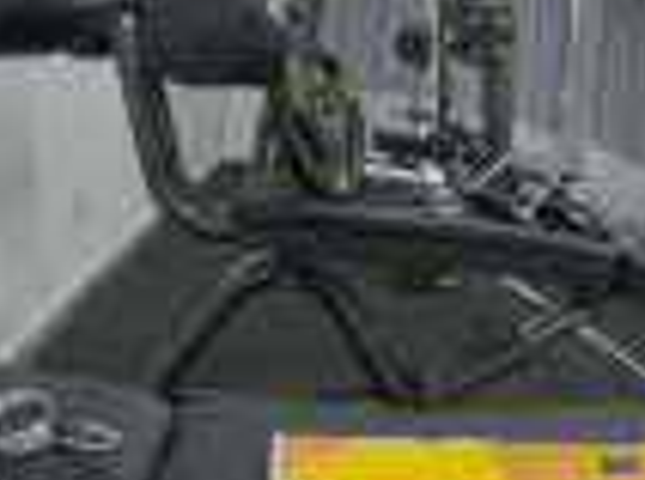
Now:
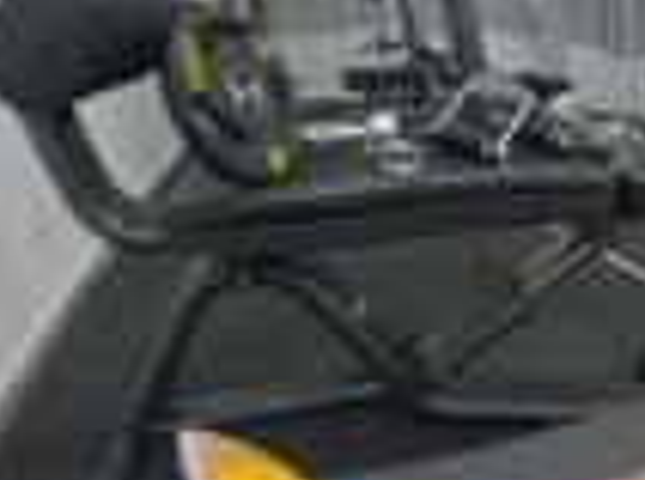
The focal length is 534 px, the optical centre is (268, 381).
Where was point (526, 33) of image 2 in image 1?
[550, 128]
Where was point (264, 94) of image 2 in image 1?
[342, 126]
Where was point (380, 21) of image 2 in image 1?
[416, 91]
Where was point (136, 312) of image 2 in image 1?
[149, 310]
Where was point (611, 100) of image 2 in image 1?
[618, 204]
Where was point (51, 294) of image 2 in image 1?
[72, 275]
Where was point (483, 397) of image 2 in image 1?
hidden
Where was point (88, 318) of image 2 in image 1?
[101, 306]
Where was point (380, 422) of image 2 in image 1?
hidden
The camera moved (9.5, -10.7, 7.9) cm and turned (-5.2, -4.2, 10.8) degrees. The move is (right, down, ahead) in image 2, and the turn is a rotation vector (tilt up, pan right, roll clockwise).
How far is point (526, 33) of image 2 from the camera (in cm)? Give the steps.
Match in image 1: (550, 128)
Lens distortion: too large to triangulate
Depth ≈ 343.3 cm
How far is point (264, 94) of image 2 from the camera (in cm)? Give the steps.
Match in image 1: (342, 126)
Lens distortion: too large to triangulate
Depth ≈ 65.9 cm
